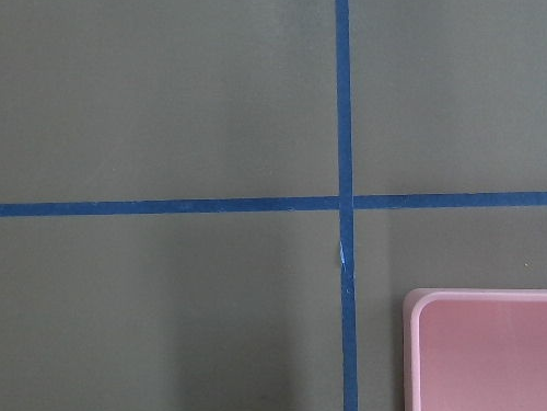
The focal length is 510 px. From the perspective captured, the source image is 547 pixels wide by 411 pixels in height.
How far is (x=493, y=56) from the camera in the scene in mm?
366

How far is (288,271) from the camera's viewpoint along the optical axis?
377 millimetres

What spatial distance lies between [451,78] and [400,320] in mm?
183

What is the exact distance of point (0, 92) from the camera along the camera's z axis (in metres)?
0.41

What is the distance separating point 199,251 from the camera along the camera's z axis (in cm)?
38.5

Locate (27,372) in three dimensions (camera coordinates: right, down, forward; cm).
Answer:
(-18.5, 12.5, 39.6)

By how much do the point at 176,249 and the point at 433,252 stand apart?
0.19 meters

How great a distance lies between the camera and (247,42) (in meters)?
0.39

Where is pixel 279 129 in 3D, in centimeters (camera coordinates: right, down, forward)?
(0.5, -5.7, 38.2)

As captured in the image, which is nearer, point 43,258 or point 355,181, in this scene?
point 355,181

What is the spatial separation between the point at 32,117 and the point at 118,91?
72 mm

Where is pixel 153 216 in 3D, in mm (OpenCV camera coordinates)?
(-91, 8, 390)

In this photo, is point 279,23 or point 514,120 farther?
point 279,23

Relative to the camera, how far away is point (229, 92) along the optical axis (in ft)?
1.27

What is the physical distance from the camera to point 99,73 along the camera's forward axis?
401 mm

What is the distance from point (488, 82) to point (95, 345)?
353mm

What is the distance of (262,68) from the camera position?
38.6cm

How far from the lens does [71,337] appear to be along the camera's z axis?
0.39m

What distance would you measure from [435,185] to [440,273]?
0.209 feet

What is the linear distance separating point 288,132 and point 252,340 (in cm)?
15.7

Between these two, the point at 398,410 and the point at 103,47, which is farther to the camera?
the point at 103,47
